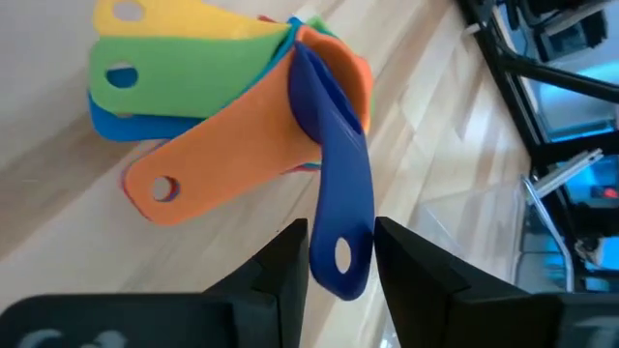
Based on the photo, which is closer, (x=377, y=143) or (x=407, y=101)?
(x=377, y=143)

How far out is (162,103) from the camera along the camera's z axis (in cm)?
12.4

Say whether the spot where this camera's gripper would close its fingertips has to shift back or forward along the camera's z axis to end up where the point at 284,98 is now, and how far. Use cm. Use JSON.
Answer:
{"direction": "forward", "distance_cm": 2.9}

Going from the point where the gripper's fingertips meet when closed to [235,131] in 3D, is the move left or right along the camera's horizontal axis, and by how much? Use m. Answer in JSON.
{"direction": "left", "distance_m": 0.042}

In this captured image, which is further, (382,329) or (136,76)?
(382,329)

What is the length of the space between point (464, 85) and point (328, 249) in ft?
1.55

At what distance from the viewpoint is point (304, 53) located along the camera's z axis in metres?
0.14

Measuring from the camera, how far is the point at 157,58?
12.3 centimetres

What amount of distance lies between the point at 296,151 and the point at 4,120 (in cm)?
12.7

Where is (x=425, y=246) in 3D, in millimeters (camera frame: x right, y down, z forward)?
(29, 18, 80)

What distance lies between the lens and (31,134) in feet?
0.46

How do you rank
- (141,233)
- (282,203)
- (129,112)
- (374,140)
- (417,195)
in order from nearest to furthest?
1. (129,112)
2. (141,233)
3. (282,203)
4. (374,140)
5. (417,195)

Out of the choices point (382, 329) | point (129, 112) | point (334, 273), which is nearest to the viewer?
point (334, 273)

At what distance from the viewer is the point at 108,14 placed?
123 millimetres

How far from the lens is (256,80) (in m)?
0.14

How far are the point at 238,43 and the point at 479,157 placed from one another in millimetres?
439

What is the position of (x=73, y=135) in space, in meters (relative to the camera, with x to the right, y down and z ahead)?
(-0.115, -0.020, 0.150)

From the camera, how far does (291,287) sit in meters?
0.07

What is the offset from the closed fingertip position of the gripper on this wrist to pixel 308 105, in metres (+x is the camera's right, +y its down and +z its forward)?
(-0.012, -0.050, 0.026)

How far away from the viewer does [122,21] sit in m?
0.12

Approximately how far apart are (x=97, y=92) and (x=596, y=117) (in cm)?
486.3

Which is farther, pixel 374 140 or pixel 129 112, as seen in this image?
pixel 374 140

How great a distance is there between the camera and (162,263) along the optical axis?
167 millimetres

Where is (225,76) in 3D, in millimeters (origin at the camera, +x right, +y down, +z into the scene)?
(-37, -43, 132)

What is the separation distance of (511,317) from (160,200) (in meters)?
0.12

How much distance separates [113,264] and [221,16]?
0.13 meters

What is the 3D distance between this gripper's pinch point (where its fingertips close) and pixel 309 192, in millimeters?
133
